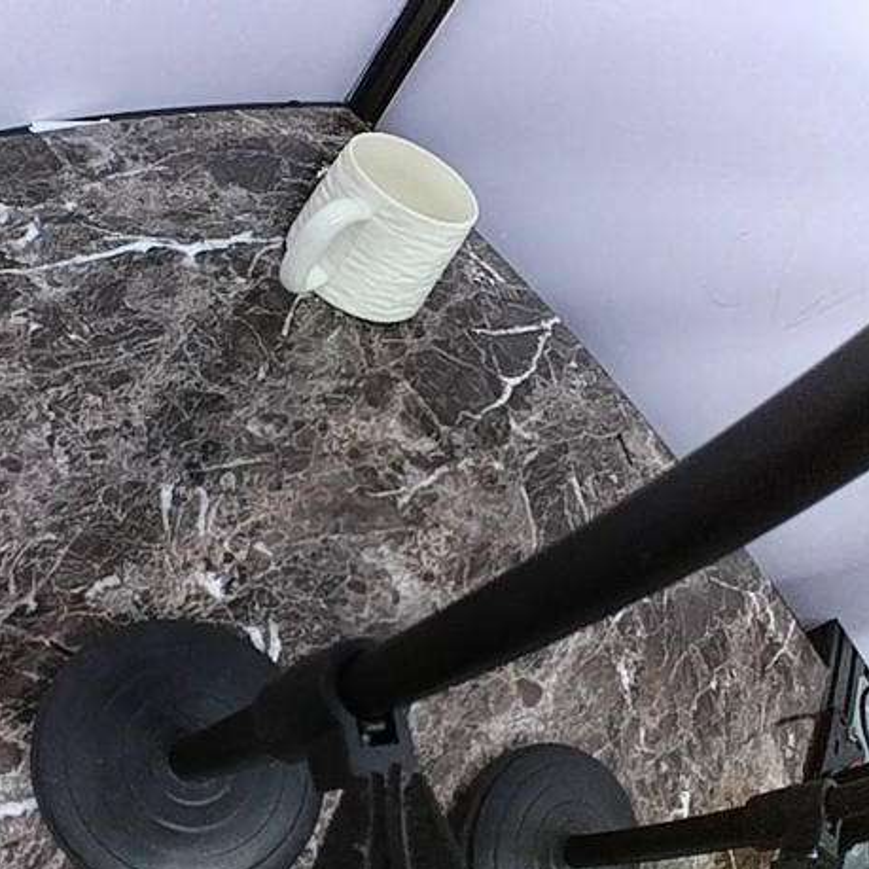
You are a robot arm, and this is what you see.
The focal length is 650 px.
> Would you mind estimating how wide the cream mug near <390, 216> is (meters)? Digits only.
0.089
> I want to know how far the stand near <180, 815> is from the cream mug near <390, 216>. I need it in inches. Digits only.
12.0
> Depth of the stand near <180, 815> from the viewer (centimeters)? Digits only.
19.3
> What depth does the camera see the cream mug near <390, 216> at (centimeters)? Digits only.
34.3
